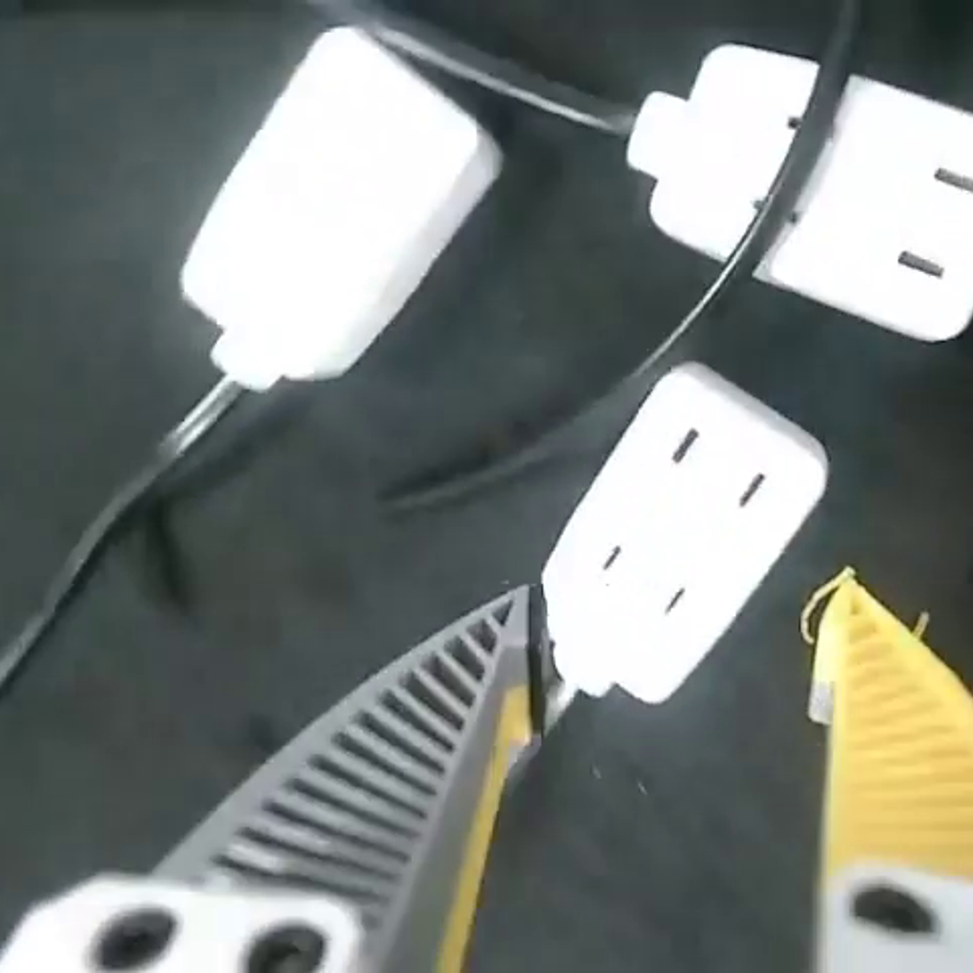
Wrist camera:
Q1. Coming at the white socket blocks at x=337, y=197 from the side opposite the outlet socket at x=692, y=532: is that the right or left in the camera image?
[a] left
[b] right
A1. a

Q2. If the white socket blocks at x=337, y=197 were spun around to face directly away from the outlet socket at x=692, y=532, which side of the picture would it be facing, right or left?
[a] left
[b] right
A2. a

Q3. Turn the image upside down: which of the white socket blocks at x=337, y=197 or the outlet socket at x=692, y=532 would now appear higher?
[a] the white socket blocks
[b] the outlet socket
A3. b

